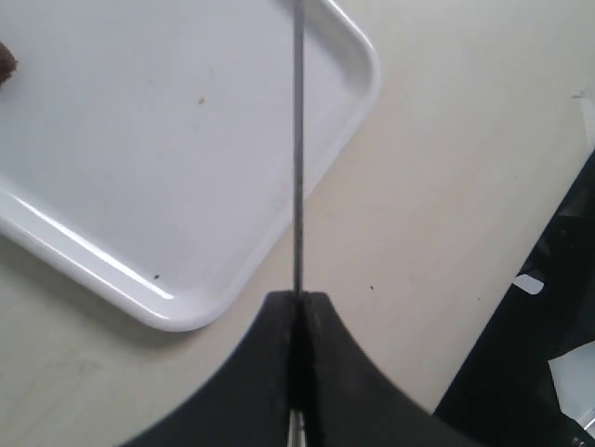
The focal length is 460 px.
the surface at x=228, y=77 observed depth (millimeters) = 245
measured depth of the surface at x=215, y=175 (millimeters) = 243
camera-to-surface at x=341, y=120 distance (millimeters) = 268
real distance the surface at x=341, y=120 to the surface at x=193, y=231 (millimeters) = 106
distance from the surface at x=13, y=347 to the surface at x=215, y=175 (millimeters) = 122
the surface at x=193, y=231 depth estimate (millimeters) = 239
